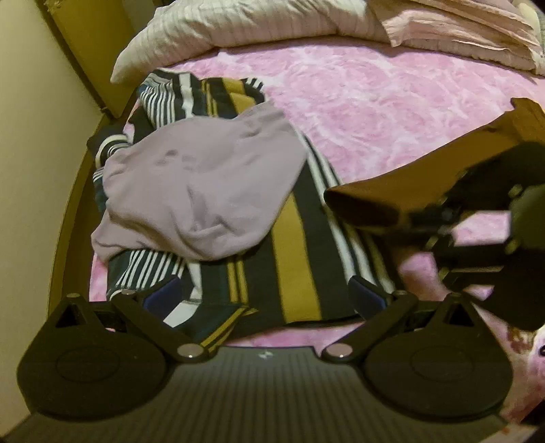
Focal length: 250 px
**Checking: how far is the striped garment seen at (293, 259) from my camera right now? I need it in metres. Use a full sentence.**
The camera is separated from the striped garment seen at (293, 259) by 0.241 metres.

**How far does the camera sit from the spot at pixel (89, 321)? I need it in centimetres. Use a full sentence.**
In this image, the depth of the spot at pixel (89, 321) is roughly 6.3 centimetres.

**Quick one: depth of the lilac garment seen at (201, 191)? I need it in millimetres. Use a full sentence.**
Along the camera's viewing axis, the lilac garment seen at (201, 191) is 236 millimetres out.

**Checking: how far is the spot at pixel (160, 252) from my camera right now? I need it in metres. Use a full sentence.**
The spot at pixel (160, 252) is at a depth of 0.242 metres.

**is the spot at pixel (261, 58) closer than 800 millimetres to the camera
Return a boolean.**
True

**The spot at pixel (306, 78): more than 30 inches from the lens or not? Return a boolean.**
False

